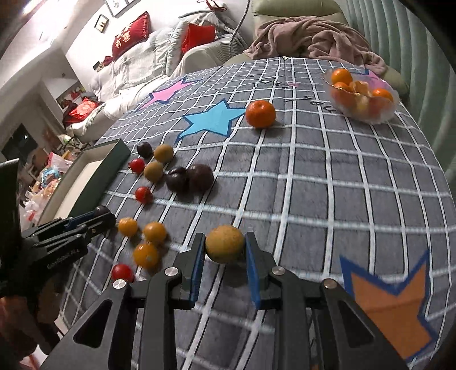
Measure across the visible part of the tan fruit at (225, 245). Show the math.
True span ~ 2.6 cm
Endpoints: (225, 224), (225, 263)
Apparent span = 263 - 224 = 39 px
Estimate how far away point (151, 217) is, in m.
0.178
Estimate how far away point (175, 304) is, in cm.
6.1
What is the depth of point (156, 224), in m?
0.150
